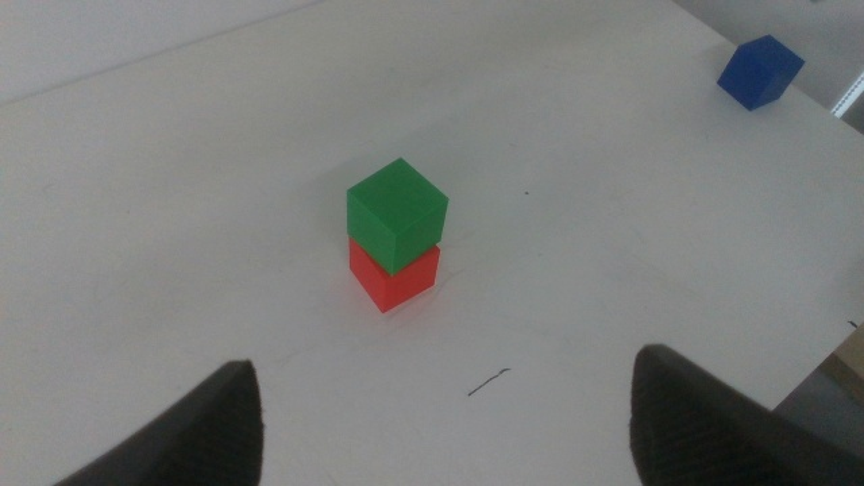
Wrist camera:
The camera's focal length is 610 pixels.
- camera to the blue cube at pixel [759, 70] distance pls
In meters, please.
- Somewhere near 0.628m.
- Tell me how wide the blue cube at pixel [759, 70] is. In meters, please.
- About 0.067m across.
